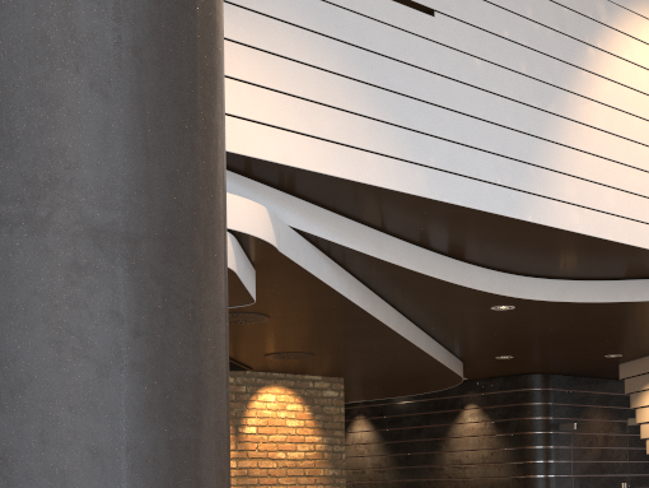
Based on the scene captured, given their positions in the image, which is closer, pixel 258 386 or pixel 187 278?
pixel 187 278

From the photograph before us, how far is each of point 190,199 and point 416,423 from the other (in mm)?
14384

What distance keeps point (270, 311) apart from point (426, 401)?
7561mm

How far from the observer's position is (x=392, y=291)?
810 cm

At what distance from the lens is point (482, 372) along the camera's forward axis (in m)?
13.6

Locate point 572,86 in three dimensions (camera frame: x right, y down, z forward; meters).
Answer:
(1.58, -0.99, 7.31)

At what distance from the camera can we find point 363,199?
6.35 metres

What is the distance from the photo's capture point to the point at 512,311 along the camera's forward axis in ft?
29.7

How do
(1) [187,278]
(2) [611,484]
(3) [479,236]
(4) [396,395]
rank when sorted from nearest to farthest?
(1) [187,278], (3) [479,236], (2) [611,484], (4) [396,395]

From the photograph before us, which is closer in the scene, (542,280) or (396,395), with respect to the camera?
(542,280)

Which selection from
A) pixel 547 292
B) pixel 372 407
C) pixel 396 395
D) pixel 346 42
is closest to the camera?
pixel 346 42

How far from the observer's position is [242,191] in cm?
582

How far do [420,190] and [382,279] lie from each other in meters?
1.51

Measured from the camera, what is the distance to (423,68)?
6449mm

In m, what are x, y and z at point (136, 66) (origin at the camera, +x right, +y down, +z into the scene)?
(-0.15, -0.14, 0.95)

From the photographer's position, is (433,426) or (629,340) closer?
(629,340)

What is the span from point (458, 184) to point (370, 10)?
1.04 meters

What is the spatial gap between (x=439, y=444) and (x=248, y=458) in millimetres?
4165

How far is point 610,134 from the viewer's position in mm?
7504

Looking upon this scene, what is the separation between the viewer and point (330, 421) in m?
12.0

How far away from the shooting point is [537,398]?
44.7 feet

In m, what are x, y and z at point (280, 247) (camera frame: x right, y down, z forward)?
(-0.22, 0.03, 5.93)

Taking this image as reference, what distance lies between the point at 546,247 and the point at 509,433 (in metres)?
6.70
